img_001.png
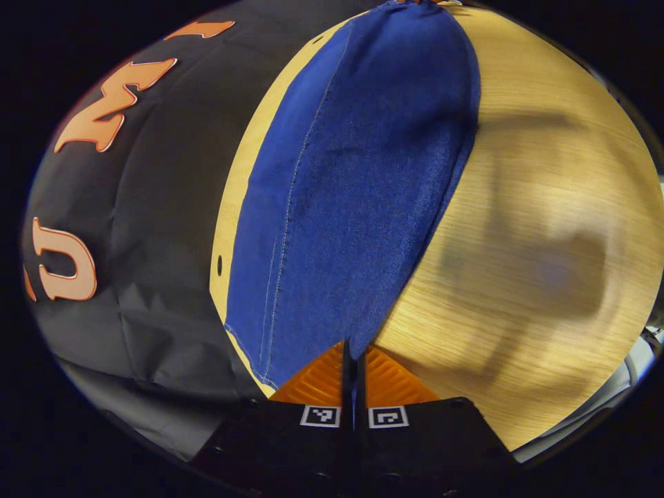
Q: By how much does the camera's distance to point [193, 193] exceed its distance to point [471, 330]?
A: Close to 359 millimetres.
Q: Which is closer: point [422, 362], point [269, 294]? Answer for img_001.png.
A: Going with point [422, 362].
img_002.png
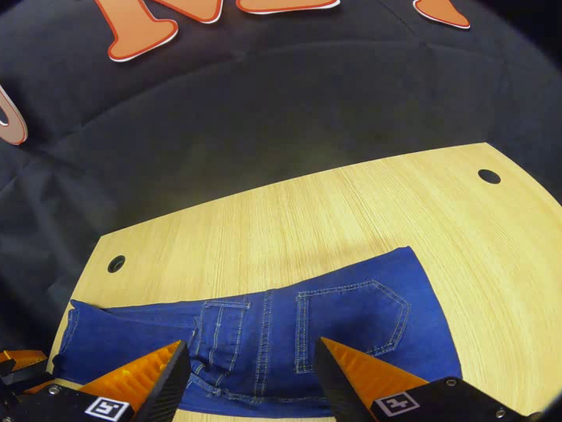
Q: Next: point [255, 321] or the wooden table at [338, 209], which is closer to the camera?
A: Point [255, 321] is closer to the camera.
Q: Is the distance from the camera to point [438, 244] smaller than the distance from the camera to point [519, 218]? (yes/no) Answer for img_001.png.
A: no
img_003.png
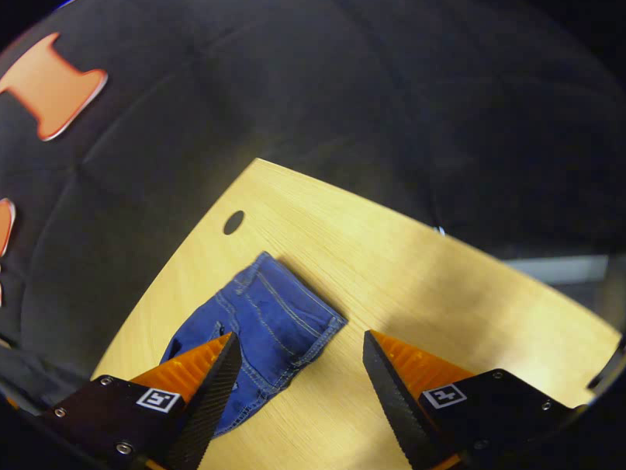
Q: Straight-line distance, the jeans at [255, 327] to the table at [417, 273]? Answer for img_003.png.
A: About 174 millimetres, straight-line.
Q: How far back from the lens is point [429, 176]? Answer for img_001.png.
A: Somewhere near 101 millimetres.
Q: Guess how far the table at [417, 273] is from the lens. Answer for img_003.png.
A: That's 210 millimetres.
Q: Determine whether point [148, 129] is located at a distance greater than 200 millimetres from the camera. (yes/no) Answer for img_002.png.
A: yes
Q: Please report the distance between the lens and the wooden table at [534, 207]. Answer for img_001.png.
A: Estimated at 63 millimetres.
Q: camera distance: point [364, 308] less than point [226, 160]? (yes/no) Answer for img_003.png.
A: yes
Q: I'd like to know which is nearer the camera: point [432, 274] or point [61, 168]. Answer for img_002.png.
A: The nearer one is point [432, 274].
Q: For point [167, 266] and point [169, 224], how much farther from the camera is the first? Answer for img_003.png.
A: Something like 63 millimetres.
